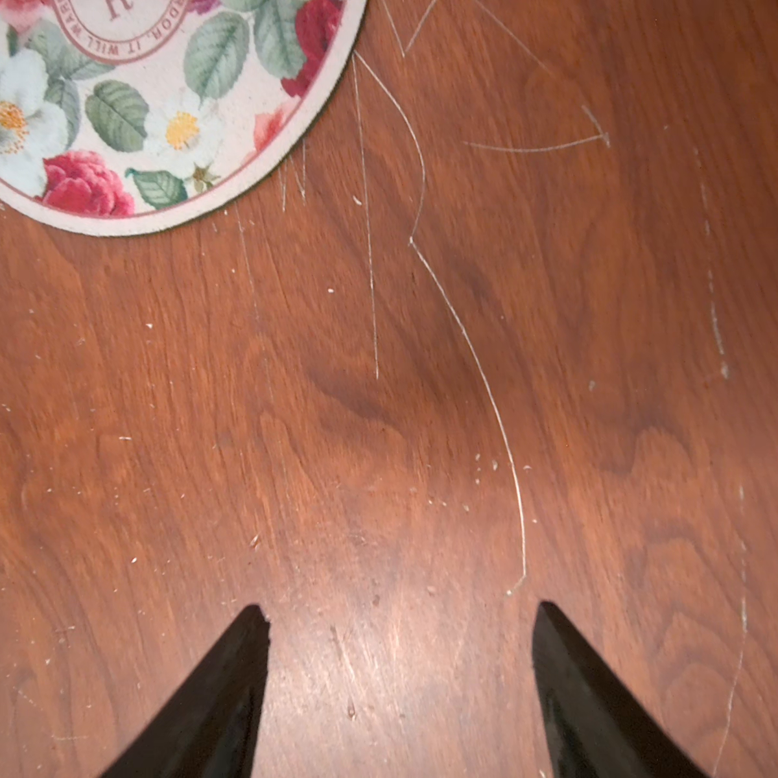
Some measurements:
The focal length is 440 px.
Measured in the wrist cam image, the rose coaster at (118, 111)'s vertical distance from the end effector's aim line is 9.9 cm up.
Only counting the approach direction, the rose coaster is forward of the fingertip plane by 11.2 cm.
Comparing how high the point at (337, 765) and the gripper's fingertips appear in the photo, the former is lower.
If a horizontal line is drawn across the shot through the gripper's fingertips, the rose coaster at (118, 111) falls above it.
